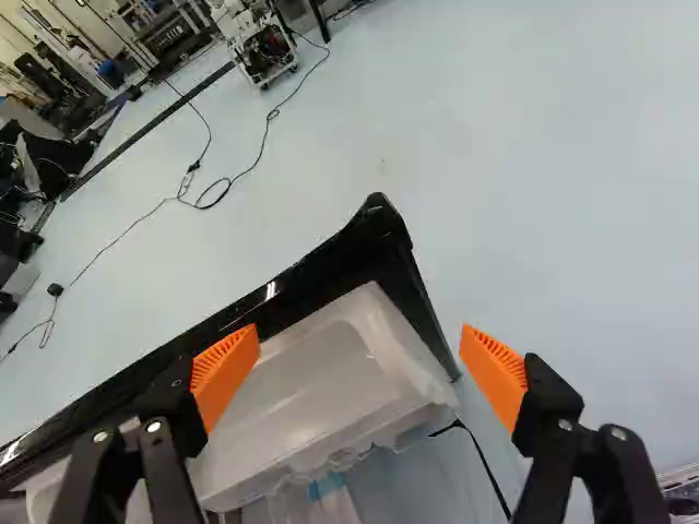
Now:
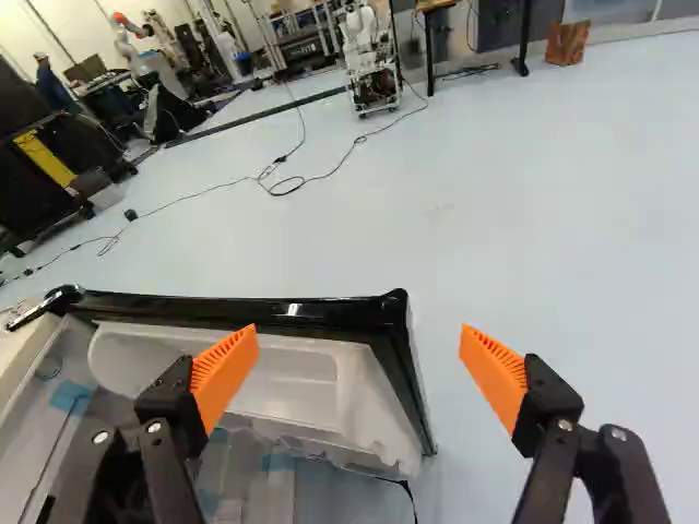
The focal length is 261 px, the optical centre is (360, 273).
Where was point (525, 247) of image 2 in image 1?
[483, 169]
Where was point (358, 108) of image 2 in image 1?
[256, 80]
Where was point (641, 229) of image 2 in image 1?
[585, 112]
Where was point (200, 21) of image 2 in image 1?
[41, 44]
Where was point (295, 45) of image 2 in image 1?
[158, 33]
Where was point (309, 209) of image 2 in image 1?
[248, 209]
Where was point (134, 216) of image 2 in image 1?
[60, 289]
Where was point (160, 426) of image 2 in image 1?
on the gripper
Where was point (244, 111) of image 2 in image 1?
[131, 128]
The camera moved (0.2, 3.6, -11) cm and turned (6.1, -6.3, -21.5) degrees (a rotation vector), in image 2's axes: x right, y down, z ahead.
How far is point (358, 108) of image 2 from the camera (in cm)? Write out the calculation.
Match in image 1: (256, 80)
Lens distortion: small
With the camera's turn undone = (256, 80) rotated by (-6.1, 6.3, 21.5) degrees = (358, 106)
Parallax in y = 106 - 108 = -2 px, too small to triangulate
Estimated depth ≈ 280.6 cm
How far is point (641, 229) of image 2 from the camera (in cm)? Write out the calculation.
Match in image 1: (585, 112)
Lens distortion: too large to triangulate
Estimated depth ≈ 114.0 cm
